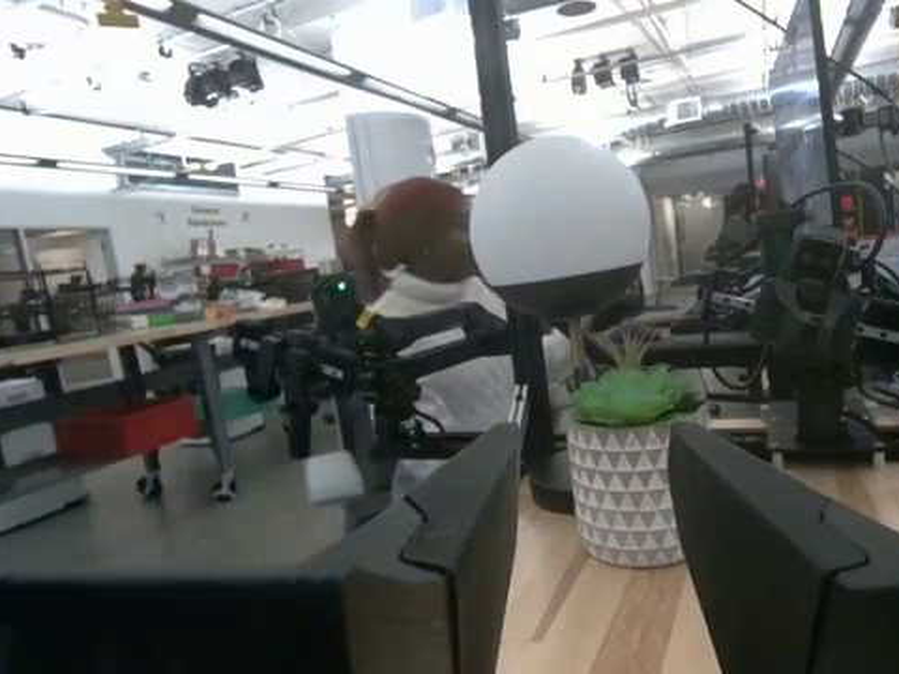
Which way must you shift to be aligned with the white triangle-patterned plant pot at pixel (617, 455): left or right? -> That's right.
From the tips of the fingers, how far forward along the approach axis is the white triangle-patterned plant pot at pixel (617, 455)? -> About 0.353 meters along the axis.
